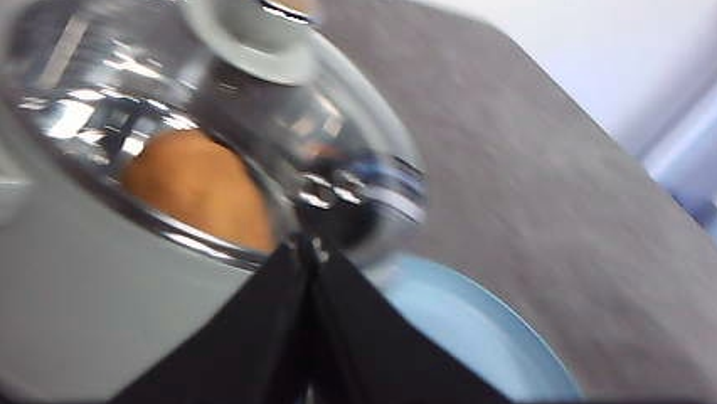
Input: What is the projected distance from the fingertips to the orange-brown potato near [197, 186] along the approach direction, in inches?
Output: about 8.2 inches
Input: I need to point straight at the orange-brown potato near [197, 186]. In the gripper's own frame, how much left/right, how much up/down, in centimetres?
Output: 5.1 centimetres left and 9.1 centimetres down
